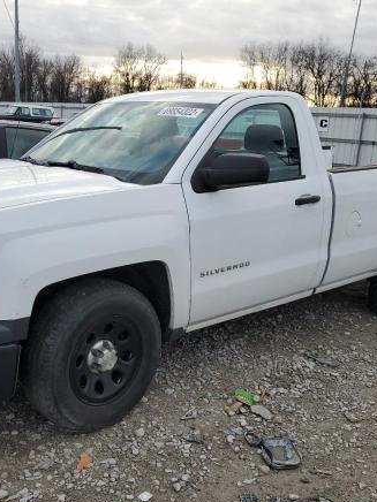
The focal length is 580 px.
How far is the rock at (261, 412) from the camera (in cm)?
363.3
